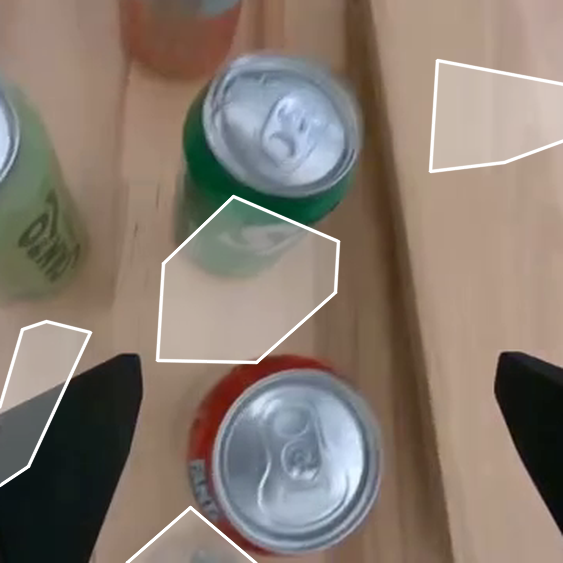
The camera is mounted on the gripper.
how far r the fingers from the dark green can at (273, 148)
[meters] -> 0.089m
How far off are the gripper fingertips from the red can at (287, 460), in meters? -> 0.056m
